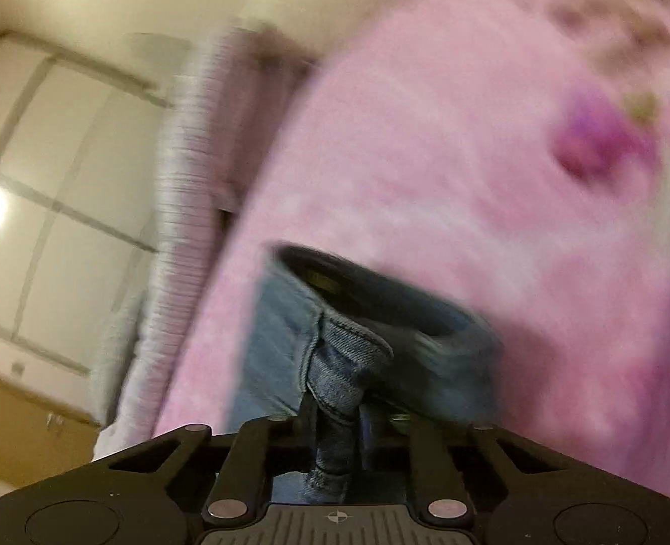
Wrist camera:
Depth order question: does the spot at (95, 80) come after the spot at (226, 174) going away from the camera? (yes/no)
yes
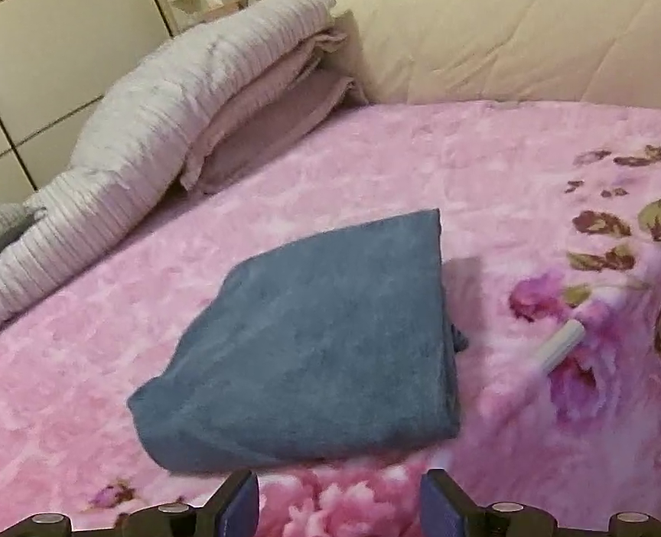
Depth order question: does the spot at (507, 392) come after the spot at (369, 21) going away from the camera? (yes/no)
no
